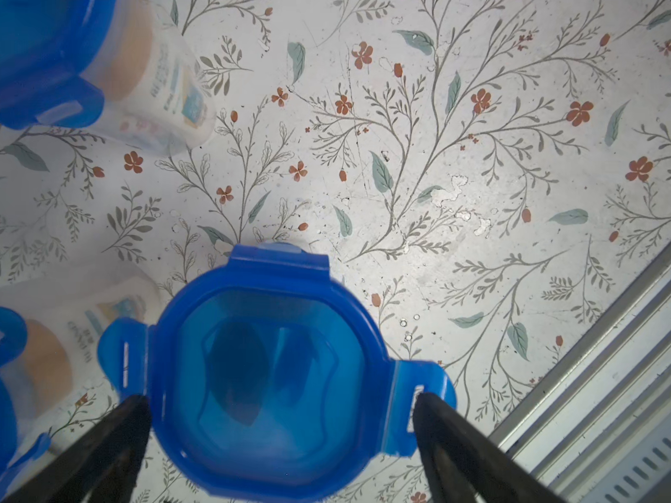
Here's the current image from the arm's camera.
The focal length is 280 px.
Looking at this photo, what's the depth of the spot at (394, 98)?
Around 22.2 cm.
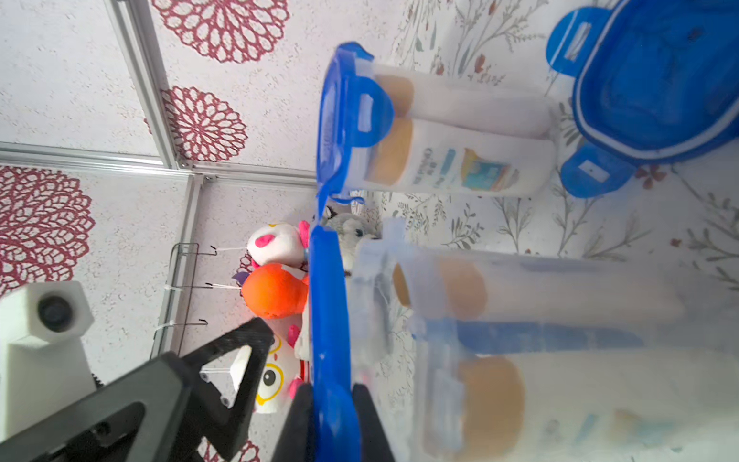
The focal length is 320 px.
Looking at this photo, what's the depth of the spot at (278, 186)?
Around 80.9 cm.
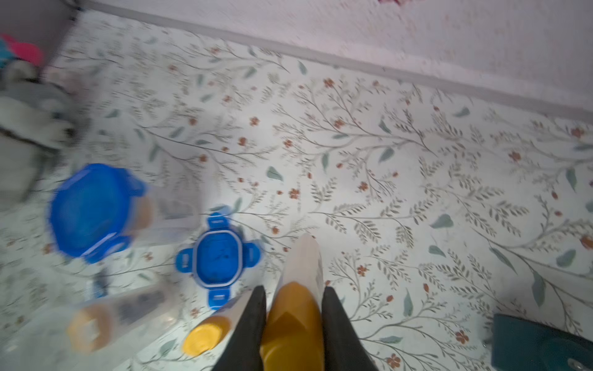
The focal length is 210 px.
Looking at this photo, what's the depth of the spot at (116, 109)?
Around 41.6 cm.
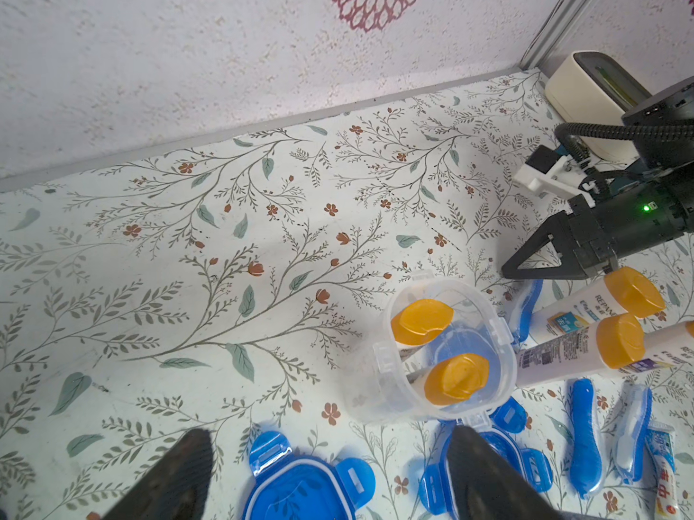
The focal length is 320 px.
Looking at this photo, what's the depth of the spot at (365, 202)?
Around 39.5 cm.
